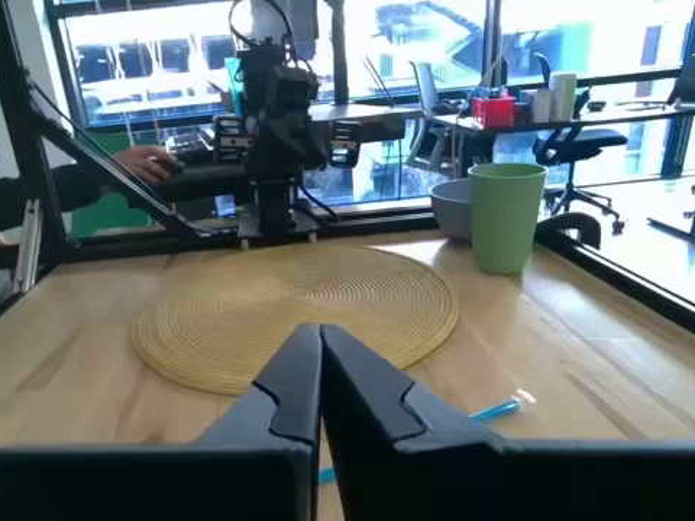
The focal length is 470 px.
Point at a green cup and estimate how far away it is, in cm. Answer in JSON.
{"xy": [507, 183], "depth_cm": 52.2}
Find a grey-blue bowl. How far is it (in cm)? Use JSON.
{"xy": [452, 190], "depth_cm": 70.1}
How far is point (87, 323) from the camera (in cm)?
54.1
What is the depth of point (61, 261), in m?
0.746
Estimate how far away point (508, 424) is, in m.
0.332
